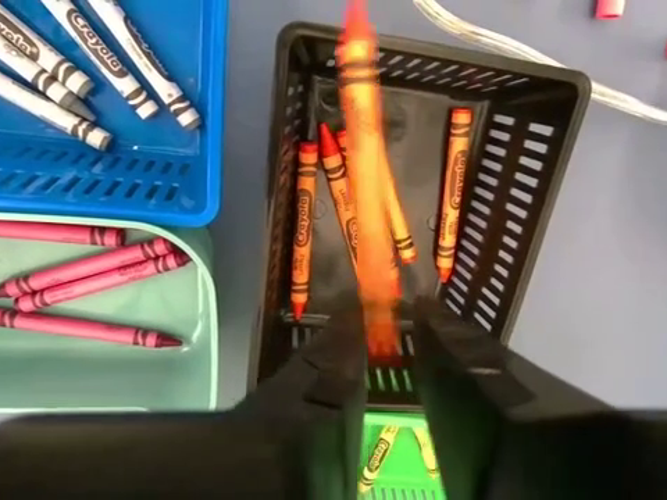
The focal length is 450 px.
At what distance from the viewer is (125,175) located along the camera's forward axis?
18.0 cm

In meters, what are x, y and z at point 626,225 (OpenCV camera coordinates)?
(0.160, -0.013, 0.243)

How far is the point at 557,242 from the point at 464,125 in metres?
0.091

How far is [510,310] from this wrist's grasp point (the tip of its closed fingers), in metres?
0.106

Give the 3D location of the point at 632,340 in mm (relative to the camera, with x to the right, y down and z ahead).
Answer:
(185, 56, 273)

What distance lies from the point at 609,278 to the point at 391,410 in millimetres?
151

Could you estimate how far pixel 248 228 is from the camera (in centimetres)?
22.4

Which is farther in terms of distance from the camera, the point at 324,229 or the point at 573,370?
the point at 573,370

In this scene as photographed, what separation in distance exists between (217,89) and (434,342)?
0.106m

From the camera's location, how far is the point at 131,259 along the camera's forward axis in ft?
0.699

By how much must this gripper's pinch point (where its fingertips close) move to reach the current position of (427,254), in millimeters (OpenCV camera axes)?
(35, -16, 128)

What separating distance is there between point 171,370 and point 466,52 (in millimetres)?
196

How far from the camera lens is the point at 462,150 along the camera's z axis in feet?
0.681

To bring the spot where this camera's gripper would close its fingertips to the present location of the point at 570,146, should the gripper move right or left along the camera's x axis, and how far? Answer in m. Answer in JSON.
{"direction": "right", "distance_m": 0.075}

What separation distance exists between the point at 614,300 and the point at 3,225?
31.9cm

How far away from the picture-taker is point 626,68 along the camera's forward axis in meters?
0.209

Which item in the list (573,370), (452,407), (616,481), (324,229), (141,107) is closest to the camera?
(616,481)

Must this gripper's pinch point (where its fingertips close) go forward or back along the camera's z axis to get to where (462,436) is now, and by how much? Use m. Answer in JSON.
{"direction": "back", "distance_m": 0.034}

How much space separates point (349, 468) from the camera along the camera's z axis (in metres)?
0.077

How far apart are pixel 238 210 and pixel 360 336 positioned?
14.9 cm

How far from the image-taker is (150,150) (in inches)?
7.92

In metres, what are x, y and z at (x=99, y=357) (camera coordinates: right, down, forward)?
(-0.119, 0.055, 0.233)

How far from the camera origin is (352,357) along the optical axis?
7.6 centimetres

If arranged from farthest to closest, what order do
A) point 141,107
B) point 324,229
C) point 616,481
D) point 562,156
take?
point 324,229
point 141,107
point 562,156
point 616,481

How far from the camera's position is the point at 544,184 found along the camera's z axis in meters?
0.175

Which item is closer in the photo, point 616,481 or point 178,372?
point 616,481
